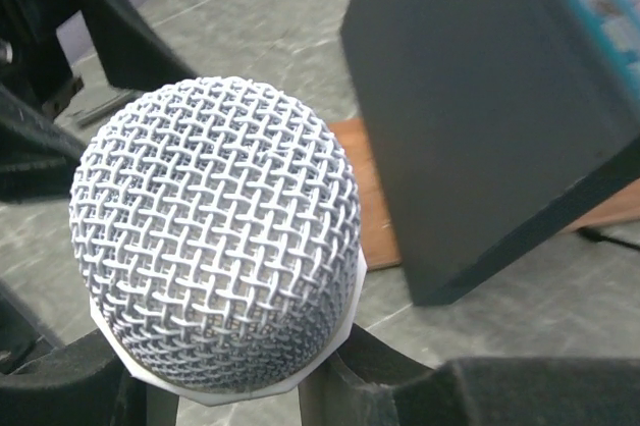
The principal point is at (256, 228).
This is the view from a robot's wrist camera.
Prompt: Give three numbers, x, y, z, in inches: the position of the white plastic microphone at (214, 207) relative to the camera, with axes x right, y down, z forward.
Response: (-0.2, -0.1, 2.6)

